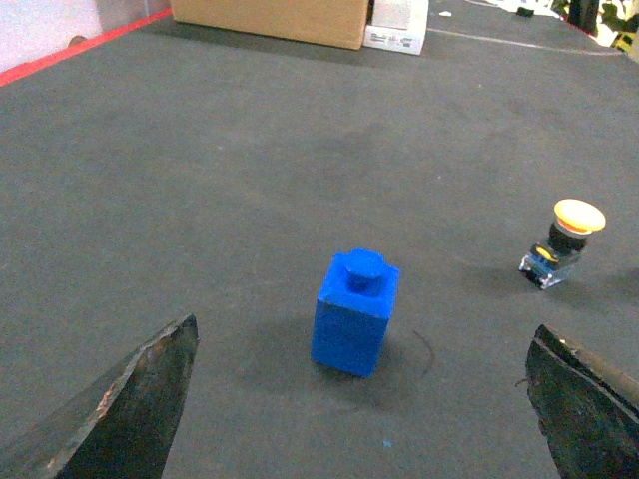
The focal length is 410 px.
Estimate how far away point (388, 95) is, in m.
0.753
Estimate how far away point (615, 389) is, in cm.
7.5
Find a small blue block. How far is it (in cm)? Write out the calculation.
Location: (355, 298)
Opposite edges: (317, 299), (388, 320)
Apparent size = √((388 − 317)² + (320 − 299)²) = 74 px
Physical size ≈ 4.5 cm
Distance = focal length × physical size / apparent size = 410 × 4.5 / 74 = 24.9 cm
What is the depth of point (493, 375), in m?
0.303
